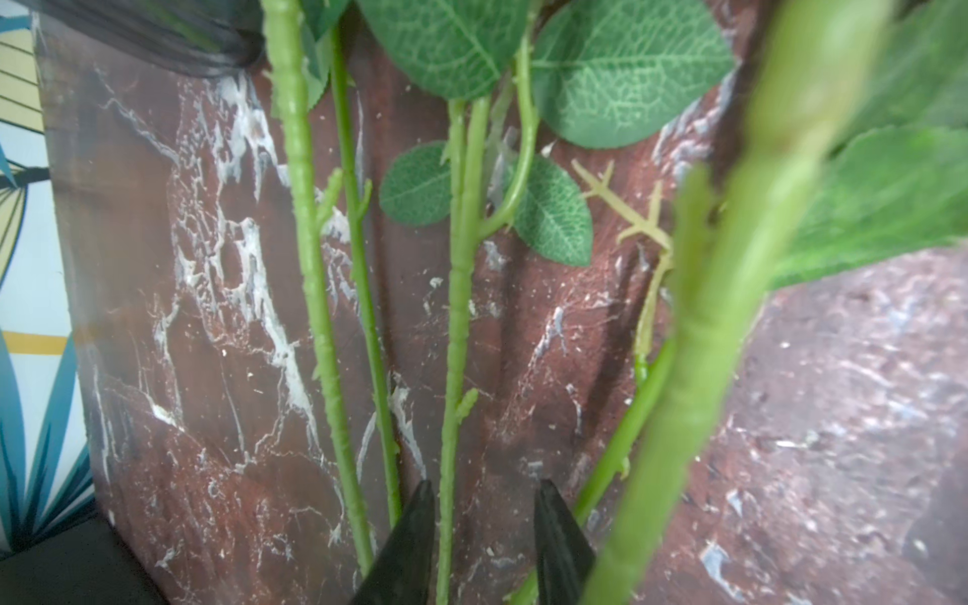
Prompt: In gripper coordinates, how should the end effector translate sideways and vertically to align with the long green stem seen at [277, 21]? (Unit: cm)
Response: Left 4.4 cm, up 10.5 cm.

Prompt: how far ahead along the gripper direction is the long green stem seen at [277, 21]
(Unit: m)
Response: Approx. 0.028 m.

